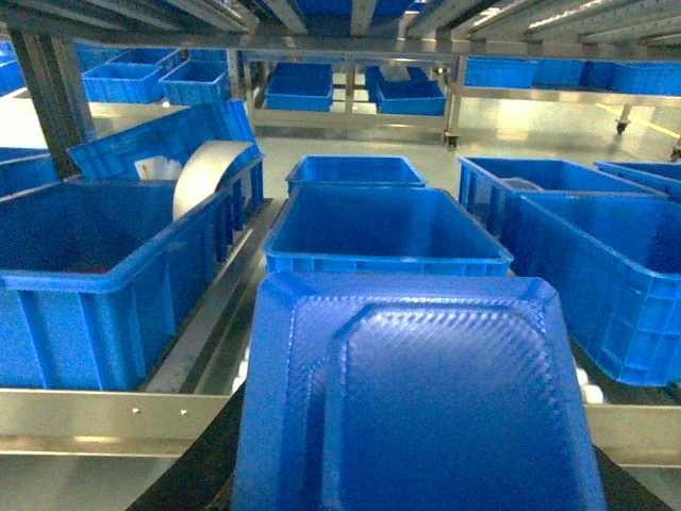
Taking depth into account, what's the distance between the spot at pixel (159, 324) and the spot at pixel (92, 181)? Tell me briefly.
I get 46.5 cm.
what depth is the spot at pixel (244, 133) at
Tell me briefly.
Close to 116.6 cm.
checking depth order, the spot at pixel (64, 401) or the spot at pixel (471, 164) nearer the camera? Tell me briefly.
Pretty sure it's the spot at pixel (64, 401).
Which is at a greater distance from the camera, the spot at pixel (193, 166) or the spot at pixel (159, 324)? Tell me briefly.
The spot at pixel (193, 166) lies farther out.
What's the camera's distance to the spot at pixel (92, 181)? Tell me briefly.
Somewhere near 87.0 cm.
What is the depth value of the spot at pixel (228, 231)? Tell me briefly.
About 93.7 cm.
